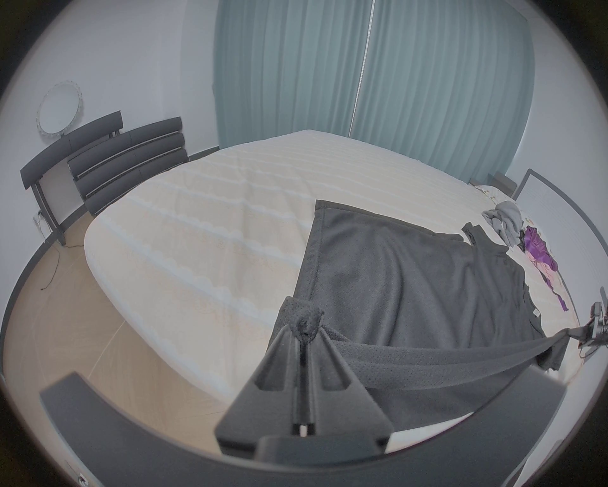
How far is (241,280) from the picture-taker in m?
0.170

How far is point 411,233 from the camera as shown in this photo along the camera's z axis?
10.17 inches

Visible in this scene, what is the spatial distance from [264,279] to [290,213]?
12.8cm

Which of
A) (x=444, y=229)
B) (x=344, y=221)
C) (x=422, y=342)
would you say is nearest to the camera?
(x=422, y=342)

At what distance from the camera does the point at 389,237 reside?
243mm

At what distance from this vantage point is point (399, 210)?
330mm

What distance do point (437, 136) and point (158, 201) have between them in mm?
1857

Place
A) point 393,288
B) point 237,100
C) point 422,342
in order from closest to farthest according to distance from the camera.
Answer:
point 422,342
point 393,288
point 237,100

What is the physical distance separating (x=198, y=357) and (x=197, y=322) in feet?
0.106

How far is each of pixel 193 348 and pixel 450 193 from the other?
915 mm

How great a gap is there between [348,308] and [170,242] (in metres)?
0.241

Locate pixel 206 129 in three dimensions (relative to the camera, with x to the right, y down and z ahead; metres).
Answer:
(-1.170, -1.377, 1.554)

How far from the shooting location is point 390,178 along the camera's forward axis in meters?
0.489

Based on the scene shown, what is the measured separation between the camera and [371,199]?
0.341 metres

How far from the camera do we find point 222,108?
146.2 cm

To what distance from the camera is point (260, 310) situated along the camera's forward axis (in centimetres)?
15.0

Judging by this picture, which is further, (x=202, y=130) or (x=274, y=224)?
(x=202, y=130)

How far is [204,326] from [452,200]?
0.785 meters

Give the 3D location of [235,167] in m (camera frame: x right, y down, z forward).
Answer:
(-0.178, -0.198, 0.389)

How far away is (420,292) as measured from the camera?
6.82 inches

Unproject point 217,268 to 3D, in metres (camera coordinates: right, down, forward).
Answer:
(-0.099, 0.029, 0.174)

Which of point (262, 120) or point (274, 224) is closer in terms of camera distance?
point (274, 224)

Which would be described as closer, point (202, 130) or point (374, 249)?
point (374, 249)
